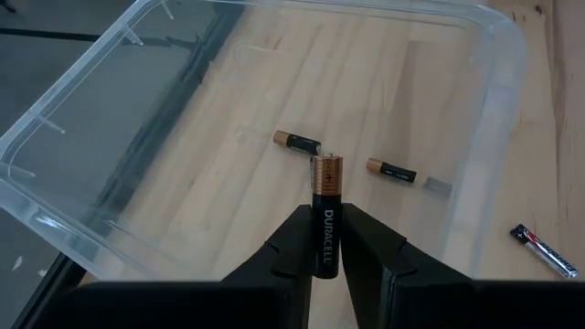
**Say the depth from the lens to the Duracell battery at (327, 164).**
9.4 cm.

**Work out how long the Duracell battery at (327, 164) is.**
4.1 cm.

